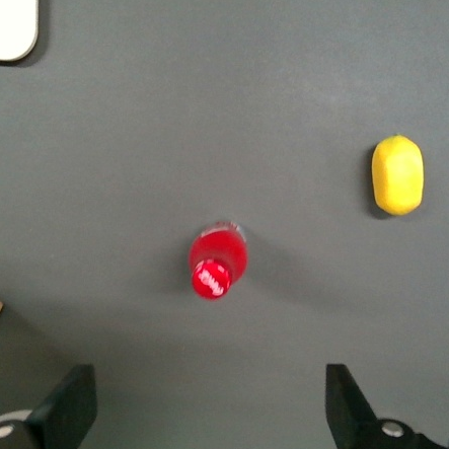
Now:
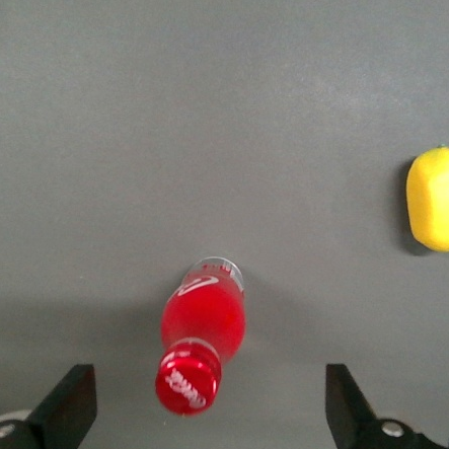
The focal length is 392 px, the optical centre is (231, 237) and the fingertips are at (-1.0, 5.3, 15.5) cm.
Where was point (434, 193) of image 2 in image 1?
[389, 170]
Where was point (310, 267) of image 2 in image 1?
[298, 227]
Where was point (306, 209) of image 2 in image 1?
[295, 182]
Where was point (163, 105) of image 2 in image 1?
[186, 101]
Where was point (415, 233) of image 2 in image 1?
[377, 201]
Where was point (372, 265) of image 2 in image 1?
[345, 226]
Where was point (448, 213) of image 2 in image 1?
[400, 185]
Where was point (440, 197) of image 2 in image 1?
[394, 173]
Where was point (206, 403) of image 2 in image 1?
[223, 292]
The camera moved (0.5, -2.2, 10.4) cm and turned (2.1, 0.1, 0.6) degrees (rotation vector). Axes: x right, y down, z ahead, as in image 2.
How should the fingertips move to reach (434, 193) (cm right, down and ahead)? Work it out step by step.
Same point in image 1: (389, 170)
Lens distortion: small
Without the rotation = (389, 170) rotated by (-2.1, -0.1, -0.6) degrees = (387, 183)
Parallax in x = 387 - 434 = -47 px
Pixels from centre = 387 - 231 = 156 px
Depth = (focal length * move right - pixels from centre * move ahead) / parallax = (392 * 0.5 - 156 * 10.4) / (-47) = (196 - 1622.4) / (-47) = -1426.4 / (-47) = 30.3 cm
Right of the camera ≈ 15.9 cm
Down from the camera ≈ -3.5 cm
Offset = (right, down, depth) - fingertips = (15.9, -3.5, 30.3) - (-1.0, 5.3, 15.5) = (16.9, -8.8, 14.8) cm
Is that point where the fingertips would close? no
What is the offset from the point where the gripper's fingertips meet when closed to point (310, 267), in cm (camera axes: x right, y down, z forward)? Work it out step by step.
Same point in image 1: (298, 227)
Lens distortion: small
Without the rotation = (298, 227) rotated by (-2.1, -0.1, -0.6) degrees = (297, 241)
Parallax in y = 241 - 267 = -26 px
Pixels from centre = 241 - 237 = 4 px
Depth = (focal length * move down - pixels from centre * move ahead) / parallax = (392 * (-2.2) - 4 * 10.4) / (-26) = (-862.4 - 41.6) / (-26) = -904 / (-26) = 34.8 cm
Right of the camera = (x - centre x) * depth / focal length = (310 - 231) * 34.8 / 392 = 7.0 cm
Down from the camera = (y - centre y) * depth / focal length = (267 - 237) * 34.8 / 392 = 2.7 cm
Offset = (right, down, depth) - fingertips = (7.0, 2.7, 34.8) - (-1.0, 5.3, 15.5) = (8.0, -2.6, 19.3) cm
Is that point where the fingertips would close? no
